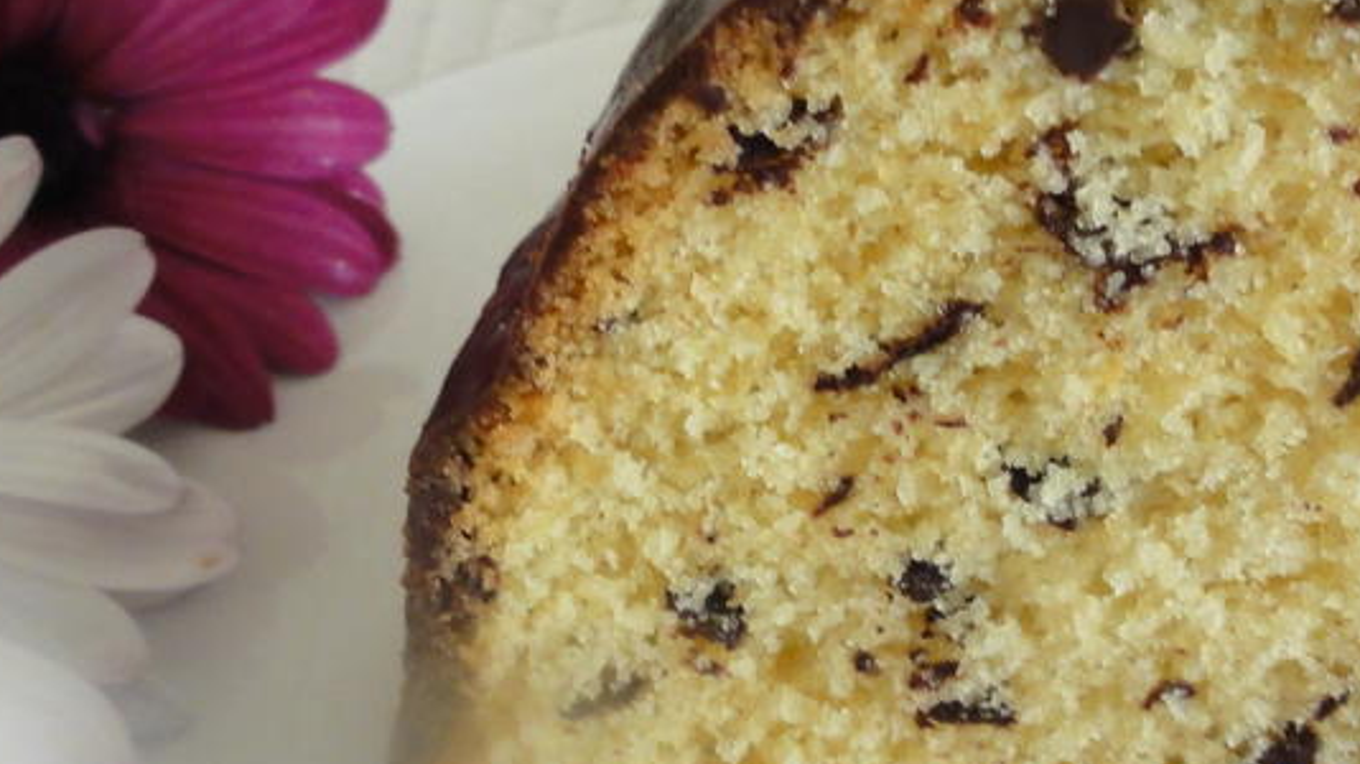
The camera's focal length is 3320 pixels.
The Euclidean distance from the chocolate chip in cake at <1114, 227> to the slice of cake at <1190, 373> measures 0.4 inches.
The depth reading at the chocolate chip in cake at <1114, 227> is 8.0 inches.
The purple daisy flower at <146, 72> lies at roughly 9.8 inches from the camera.
